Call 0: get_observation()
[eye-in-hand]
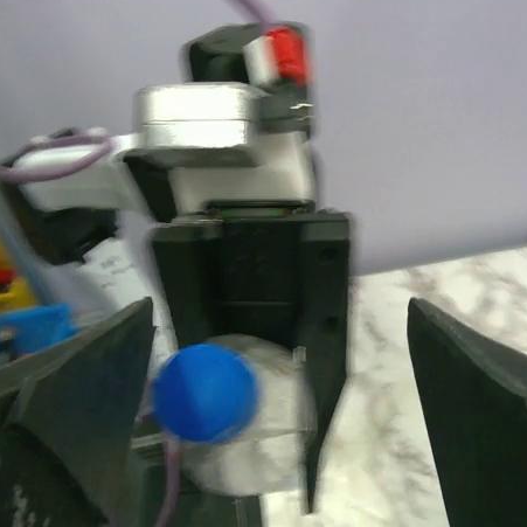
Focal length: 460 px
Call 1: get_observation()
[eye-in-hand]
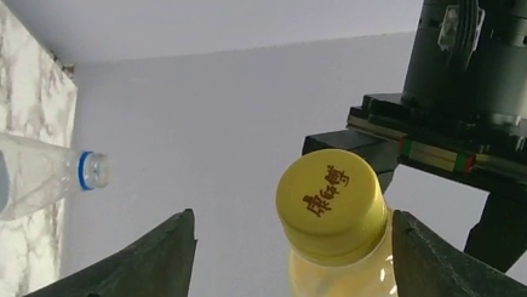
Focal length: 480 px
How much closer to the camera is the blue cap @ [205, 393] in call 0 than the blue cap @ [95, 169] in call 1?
22.5 centimeters
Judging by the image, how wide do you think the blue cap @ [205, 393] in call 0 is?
3.4 centimeters
